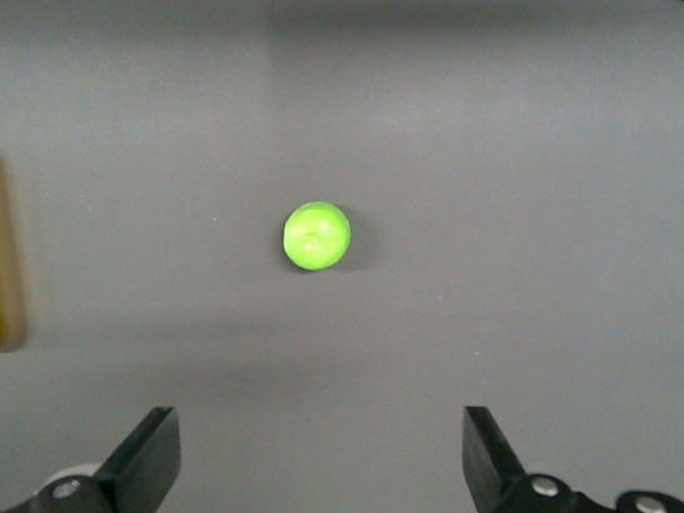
> Find the depth of the apple near (316, 235).
roughly 522 mm
> Estimate the distance between the camera and the spot at (49, 34).
roughly 561 mm
> Estimate how far from the lens the spot at (472, 469) is.
roughly 137 mm
> Does the spot at (632, 13) lie beyond 410 mm of the camera?
yep
> Tell me the distance from the camera to the spot at (523, 103).
roughly 562 mm
> camera to the spot at (364, 287) distance pls
roughly 602 mm
> Tell me the distance from the viewpoint to the spot at (425, 147).
roughly 572 mm
> is the spot at (250, 467) further away than 300 mm from cam
yep
